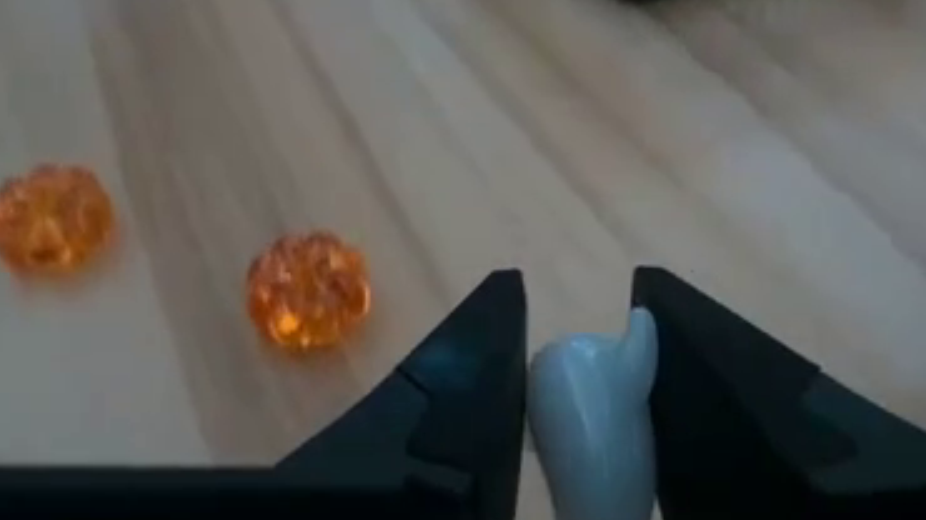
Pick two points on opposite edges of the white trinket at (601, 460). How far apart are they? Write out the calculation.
Real size: about 1.3 cm
Edges: (539, 460), (654, 460)
Size in the image = 654 - 539 = 115 px
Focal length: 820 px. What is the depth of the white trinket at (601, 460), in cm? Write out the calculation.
Depth = focal length * real size / size in the image = 820 * 1.3 / 115 = 9.3 cm
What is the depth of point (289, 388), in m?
0.147
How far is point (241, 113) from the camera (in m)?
0.197
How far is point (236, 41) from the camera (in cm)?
21.7
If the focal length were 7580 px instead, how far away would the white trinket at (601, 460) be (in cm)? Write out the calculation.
Depth = focal length * real size / size in the image = 7580 * 1.3 / 115 = 85.7 cm
